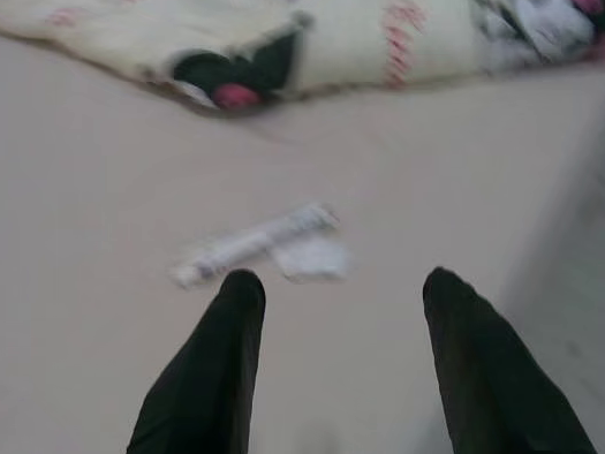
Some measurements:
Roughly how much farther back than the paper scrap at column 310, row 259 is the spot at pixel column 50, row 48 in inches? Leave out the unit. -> 8.2
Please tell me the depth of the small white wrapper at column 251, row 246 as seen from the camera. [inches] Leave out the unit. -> 16.1
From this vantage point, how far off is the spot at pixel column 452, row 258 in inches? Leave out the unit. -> 16.0
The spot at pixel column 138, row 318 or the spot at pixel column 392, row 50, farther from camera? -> spot at pixel column 392, row 50
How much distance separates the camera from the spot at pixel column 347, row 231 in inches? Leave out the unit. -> 16.8
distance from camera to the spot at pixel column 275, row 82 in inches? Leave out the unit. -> 19.2
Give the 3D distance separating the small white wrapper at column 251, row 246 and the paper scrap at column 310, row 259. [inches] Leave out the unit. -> 2.1
